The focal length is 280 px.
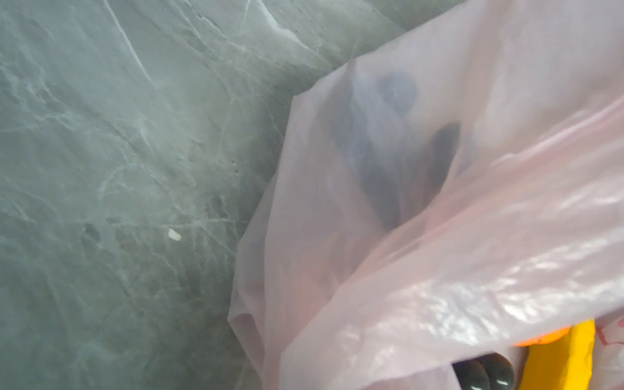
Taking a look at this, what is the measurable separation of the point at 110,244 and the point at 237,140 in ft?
0.230

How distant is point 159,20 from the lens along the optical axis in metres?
0.142

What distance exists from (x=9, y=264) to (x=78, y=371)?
0.044 meters

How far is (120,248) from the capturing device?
11.3 centimetres

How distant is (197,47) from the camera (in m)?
0.146

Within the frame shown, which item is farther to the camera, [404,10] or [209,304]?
[404,10]

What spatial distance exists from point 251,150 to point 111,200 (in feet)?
0.211

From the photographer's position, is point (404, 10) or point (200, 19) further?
point (404, 10)

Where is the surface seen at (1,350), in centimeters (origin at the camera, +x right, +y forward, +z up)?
(-10.9, 9.1, -5.1)

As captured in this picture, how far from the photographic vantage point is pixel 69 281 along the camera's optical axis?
0.103 meters

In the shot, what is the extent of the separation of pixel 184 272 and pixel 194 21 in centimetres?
11.8

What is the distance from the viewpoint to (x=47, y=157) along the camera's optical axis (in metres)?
0.111

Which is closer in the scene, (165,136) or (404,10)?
(165,136)

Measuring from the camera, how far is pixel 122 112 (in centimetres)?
12.5

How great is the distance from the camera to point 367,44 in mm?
192

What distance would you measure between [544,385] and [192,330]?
0.195 meters

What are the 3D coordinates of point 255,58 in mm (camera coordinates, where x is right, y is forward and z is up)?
(-31, 158, 68)

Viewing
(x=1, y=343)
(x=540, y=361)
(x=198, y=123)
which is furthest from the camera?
(x=540, y=361)

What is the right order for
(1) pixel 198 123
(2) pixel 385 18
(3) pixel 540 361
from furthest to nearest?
(2) pixel 385 18 > (3) pixel 540 361 > (1) pixel 198 123

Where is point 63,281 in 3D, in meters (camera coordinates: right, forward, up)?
(-0.095, 0.103, -0.031)

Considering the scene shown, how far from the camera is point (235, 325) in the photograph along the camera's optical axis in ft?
0.400

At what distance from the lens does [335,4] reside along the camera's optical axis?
0.622 feet
